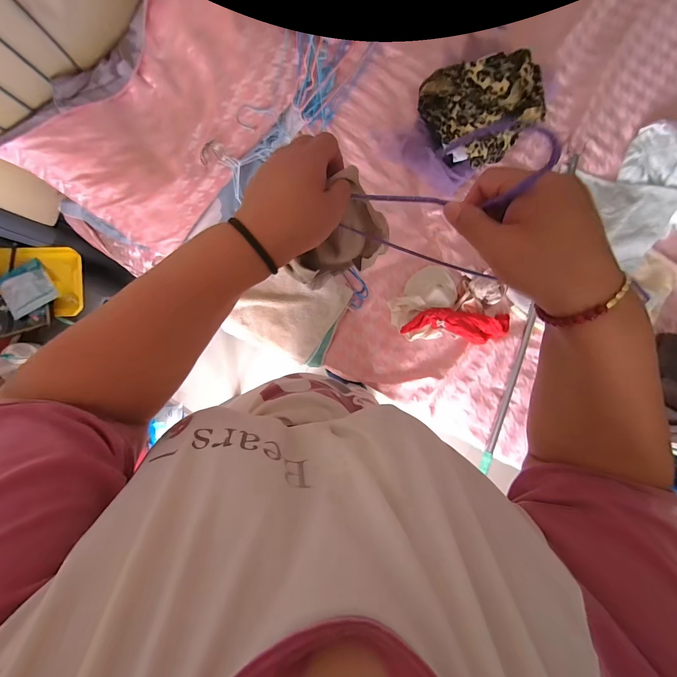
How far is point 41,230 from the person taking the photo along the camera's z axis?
0.876m

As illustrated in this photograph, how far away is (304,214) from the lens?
0.253 meters

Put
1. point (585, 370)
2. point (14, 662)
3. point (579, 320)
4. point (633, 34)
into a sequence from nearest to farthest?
point (14, 662) → point (579, 320) → point (585, 370) → point (633, 34)

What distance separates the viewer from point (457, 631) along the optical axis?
14.6 centimetres

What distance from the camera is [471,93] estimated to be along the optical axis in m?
0.701

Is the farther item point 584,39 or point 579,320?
point 584,39

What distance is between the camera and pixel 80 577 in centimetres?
13.8

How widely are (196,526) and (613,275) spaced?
29.2cm

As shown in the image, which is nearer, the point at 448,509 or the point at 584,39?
the point at 448,509

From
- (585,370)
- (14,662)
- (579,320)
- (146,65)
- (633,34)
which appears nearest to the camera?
(14,662)

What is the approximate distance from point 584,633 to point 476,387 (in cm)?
75.3

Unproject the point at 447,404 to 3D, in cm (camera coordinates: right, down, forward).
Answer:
(31.4, 19.0, 86.7)

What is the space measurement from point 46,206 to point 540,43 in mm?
1439

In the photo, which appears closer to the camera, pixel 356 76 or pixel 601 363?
pixel 601 363

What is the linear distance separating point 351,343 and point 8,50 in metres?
0.951

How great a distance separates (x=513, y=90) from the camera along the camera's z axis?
2.290ft

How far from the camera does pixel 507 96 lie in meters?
0.705

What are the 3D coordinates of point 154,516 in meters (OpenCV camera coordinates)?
(-0.101, 0.098, 0.166)

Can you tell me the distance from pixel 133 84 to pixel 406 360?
0.986 m

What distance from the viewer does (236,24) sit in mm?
736

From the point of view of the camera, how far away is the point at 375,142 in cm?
82.5

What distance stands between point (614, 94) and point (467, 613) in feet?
4.256

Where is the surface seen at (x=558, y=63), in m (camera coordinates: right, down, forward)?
(0.625, -0.778, 0.853)
